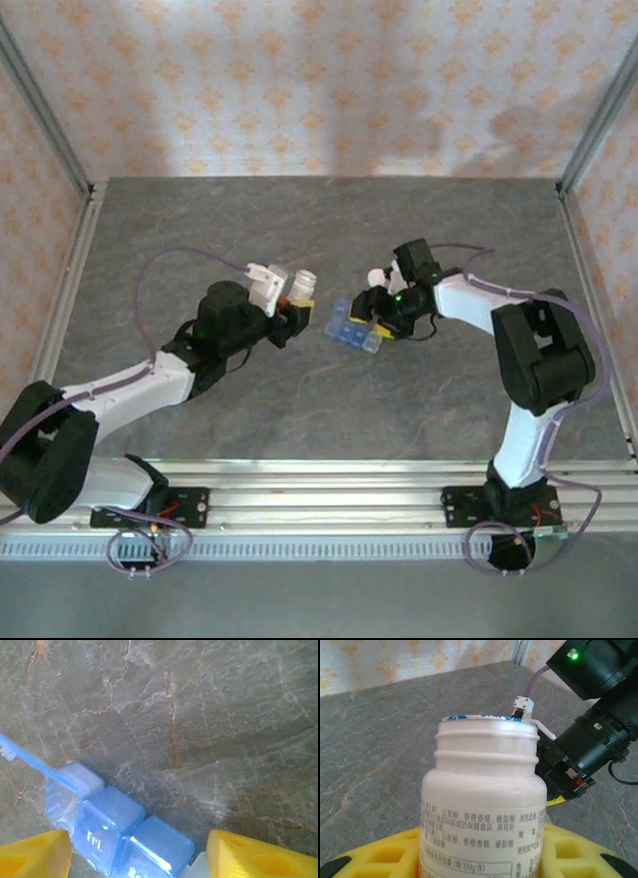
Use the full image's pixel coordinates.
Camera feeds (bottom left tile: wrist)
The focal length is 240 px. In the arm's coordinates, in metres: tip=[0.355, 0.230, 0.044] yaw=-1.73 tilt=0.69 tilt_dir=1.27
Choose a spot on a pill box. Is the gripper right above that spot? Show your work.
Pill box: at (117, 833)
Going straight down, the gripper lands at: (142, 837)
Gap right in the picture ~ -0.009 m
Gap up in the picture ~ 0.001 m
Picture right, in the arm's axes = (cos(yaw), sin(yaw)) = (cos(-1.73), sin(-1.73)) = (-0.159, -0.987)
Picture up, in the arm's axes = (-sin(yaw), cos(yaw)) = (0.987, -0.159)
Move = gap right * picture right + gap up * picture up = -0.009 * (-0.159, -0.987) + 0.001 * (0.987, -0.159) = (0.002, 0.009) m
Goal = tip + move = (0.355, 0.230) + (0.002, 0.009) = (0.357, 0.239) m
Distance to move = sqrt(0.002**2 + 0.009**2) = 0.009 m
Lined up (within 0.02 m)? 0.009 < 0.02, so yes
